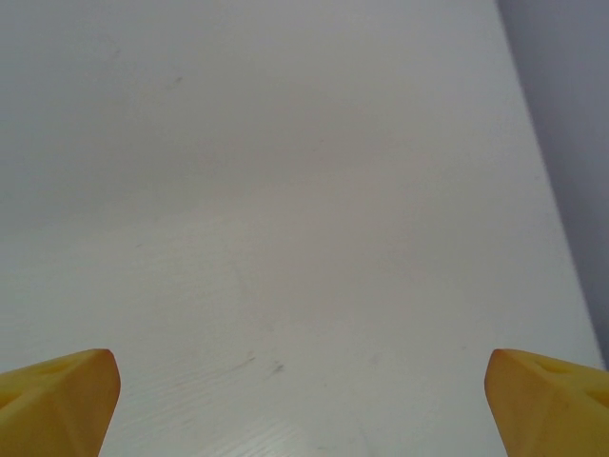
In this image, the depth of the surface at <605, 348> is roughly 55.7 cm.
Measured in 3D, the distance from the surface at <144, 377> to the surface at <605, 348> is 65.7 cm.
From the lens, the surface at <368, 39> is about 37.0 cm away.
Seen from the camera, of the surface at <144, 377> and the surface at <104, 398> the further one is the surface at <144, 377>.
Between the surface at <327, 195> and the surface at <197, 247>, the distance is 11.7 cm.
The surface at <542, 285> sits 48.0 cm from the camera.
As far as I can tell, the surface at <327, 195> is 30.3 cm from the camera.
